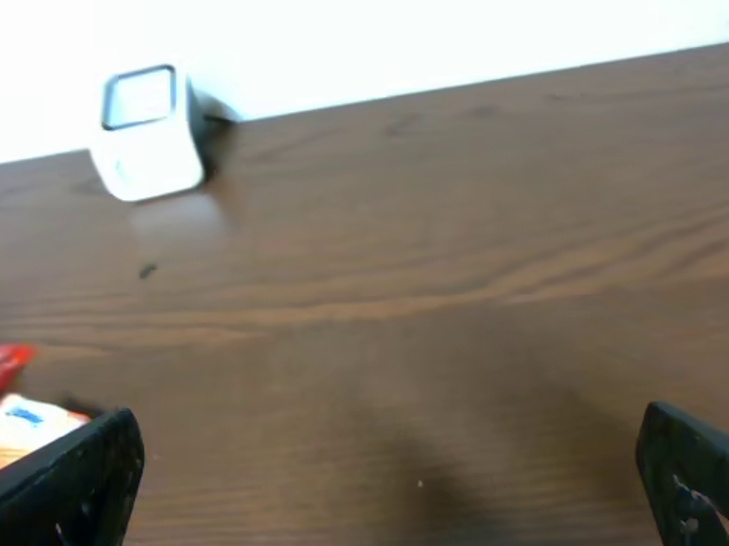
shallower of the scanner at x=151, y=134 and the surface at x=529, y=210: surface at x=529, y=210
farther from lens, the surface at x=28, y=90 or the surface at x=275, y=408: surface at x=28, y=90
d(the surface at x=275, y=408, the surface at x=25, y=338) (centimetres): 20.7
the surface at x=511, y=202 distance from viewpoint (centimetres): 36.4
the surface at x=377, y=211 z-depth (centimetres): 38.7
